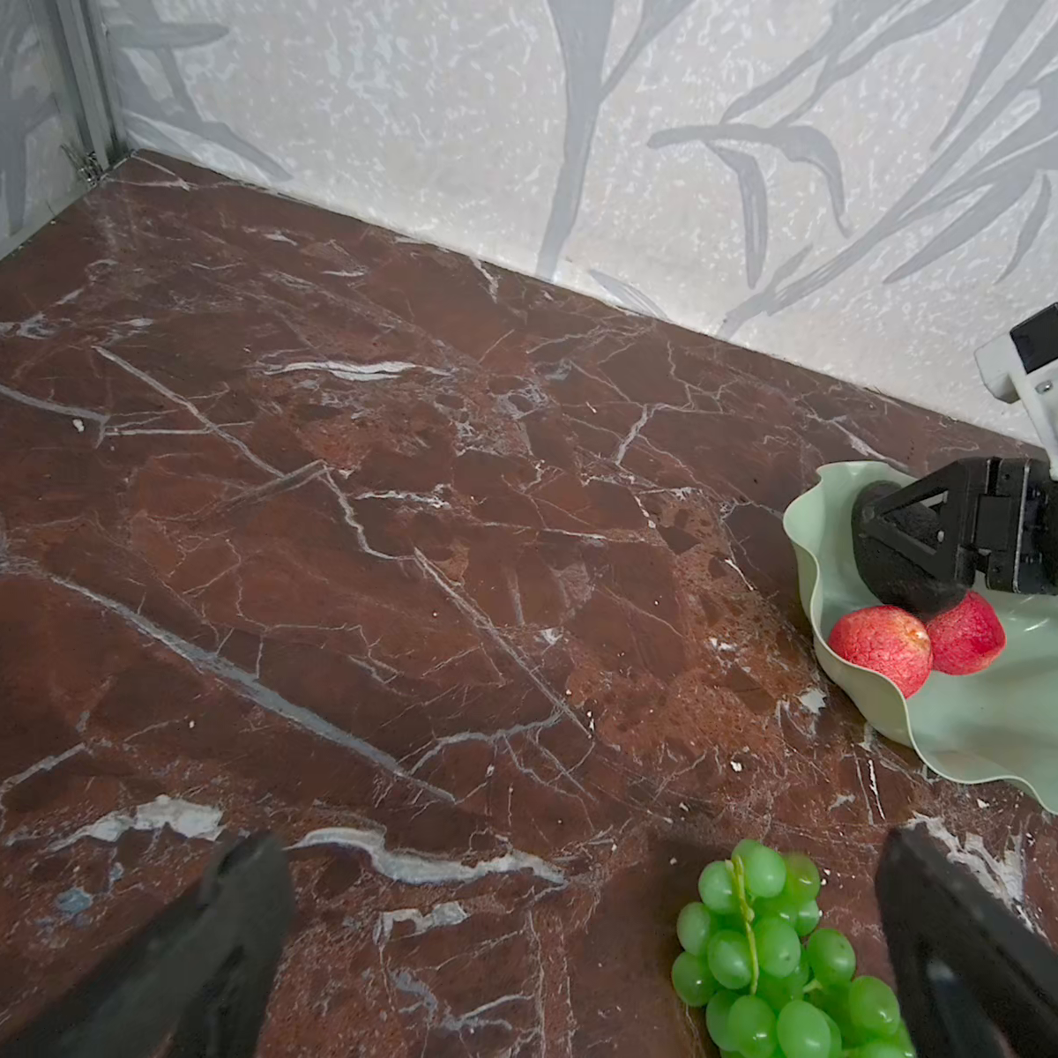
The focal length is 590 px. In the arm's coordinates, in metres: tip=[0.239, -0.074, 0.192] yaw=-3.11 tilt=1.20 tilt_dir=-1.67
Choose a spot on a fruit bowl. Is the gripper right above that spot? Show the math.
Fruit bowl: at (1021, 721)
Going straight down, the gripper lands at: (417, 993)
Gap right in the picture ≈ 0.360 m
Gap up in the picture ≈ 0.138 m
Picture right, in the arm's axes = (cos(yaw), sin(yaw)) = (cos(-3.11), sin(-3.11)) = (-1.000, -0.032)
Picture up, in the arm's axes = (-sin(yaw), cos(yaw)) = (0.032, -1.000)
Move = gap right × picture right + gap up × picture up = 0.360 × (-1.000, -0.032) + 0.138 × (0.032, -1.000) = (-0.356, -0.150) m
Goal = tip + move = (0.239, -0.074) + (-0.356, -0.150) = (-0.117, -0.224) m
Length of the move = √((-0.356)² + (-0.150)²) = 0.386 m
Lined up (within 0.02 m)? 0.386 ≥ 0.02, so no
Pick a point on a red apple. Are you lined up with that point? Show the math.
Red apple: at (880, 637)
Going straight down, the gripper lands at: (417, 993)
Gap right in the picture ≈ 0.239 m
Gap up in the picture ≈ 0.162 m
Picture right, in the arm's axes = (cos(yaw), sin(yaw)) = (cos(-3.11), sin(-3.11)) = (-1.000, -0.032)
Picture up, in the arm's axes = (-sin(yaw), cos(yaw)) = (0.032, -1.000)
Move = gap right × picture right + gap up × picture up = 0.239 × (-1.000, -0.032) + 0.162 × (0.032, -1.000) = (-0.234, -0.170) m
Goal = tip + move = (0.239, -0.074) + (-0.234, -0.170) = (0.005, -0.244) m
Length of the move = √((-0.234)² + (-0.170)²) = 0.289 m
Lined up (within 0.02 m)? 0.289 ≥ 0.02, so no
